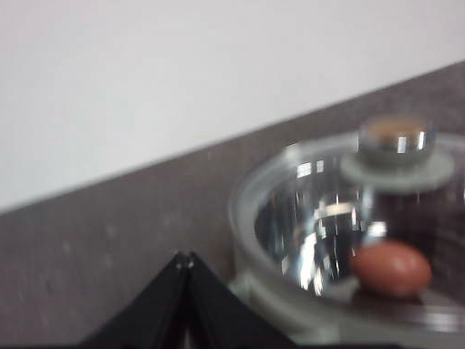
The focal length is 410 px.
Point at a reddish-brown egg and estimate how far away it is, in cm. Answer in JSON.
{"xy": [391, 269], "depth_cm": 31.5}
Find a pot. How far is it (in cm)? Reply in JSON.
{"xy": [251, 287], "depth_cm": 27.1}
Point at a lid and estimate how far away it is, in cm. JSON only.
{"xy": [393, 142], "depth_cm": 26.2}
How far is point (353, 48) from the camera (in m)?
0.881
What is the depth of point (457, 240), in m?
0.369
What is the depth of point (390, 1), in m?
0.861
